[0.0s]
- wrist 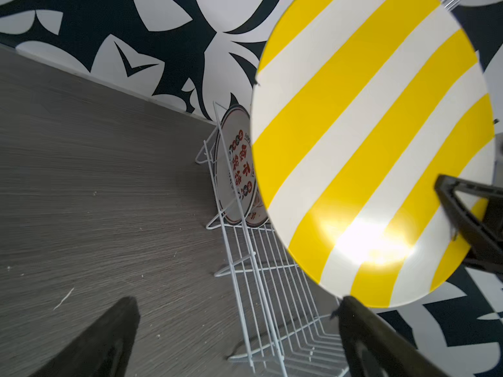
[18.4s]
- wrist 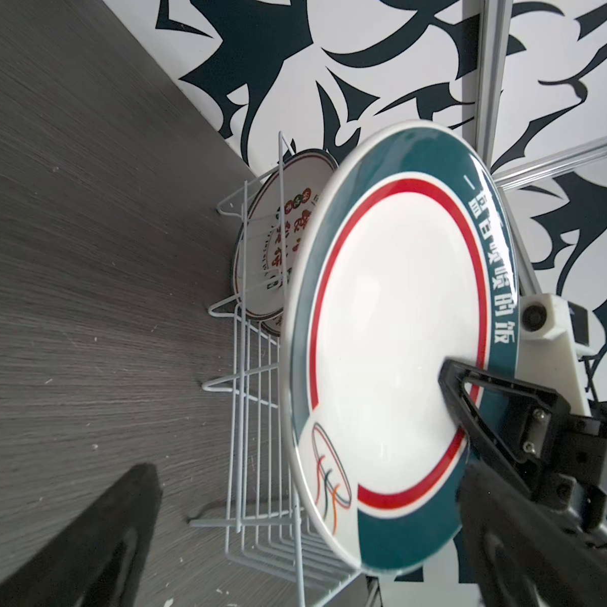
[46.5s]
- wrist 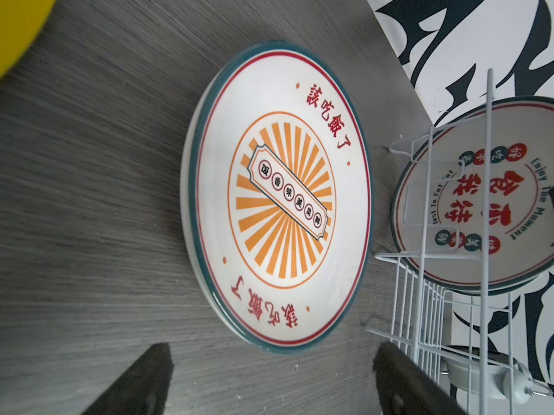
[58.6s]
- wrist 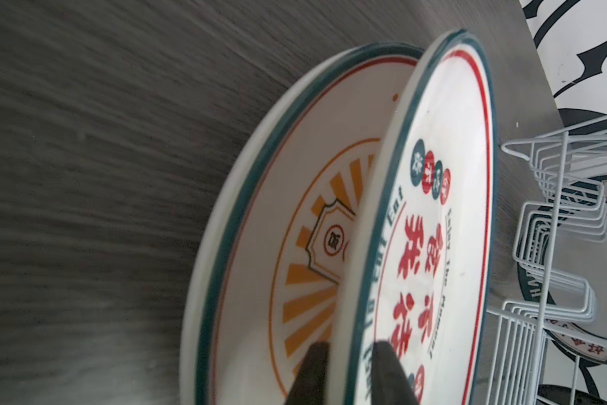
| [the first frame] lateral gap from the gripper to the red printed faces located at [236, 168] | 6 millimeters right |
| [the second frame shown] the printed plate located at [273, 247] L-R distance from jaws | 36 millimeters left |
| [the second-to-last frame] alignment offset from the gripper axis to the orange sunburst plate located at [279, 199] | 9 millimeters right; 10 millimeters up |
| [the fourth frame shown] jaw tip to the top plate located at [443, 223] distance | 100 millimeters |
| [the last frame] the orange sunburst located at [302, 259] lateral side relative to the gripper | left |
